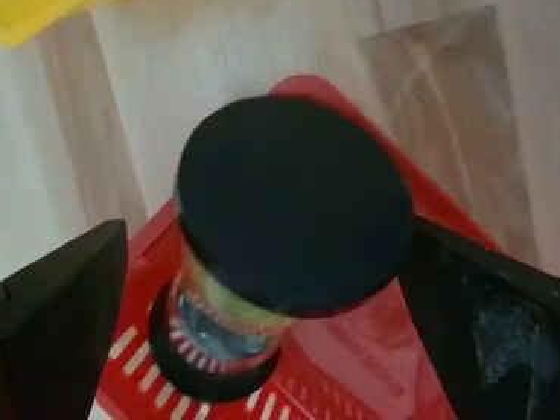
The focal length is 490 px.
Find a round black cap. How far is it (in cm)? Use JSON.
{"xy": [297, 212], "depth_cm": 8.2}
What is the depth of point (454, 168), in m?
0.16
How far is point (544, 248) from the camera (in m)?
0.15
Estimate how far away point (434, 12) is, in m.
0.15
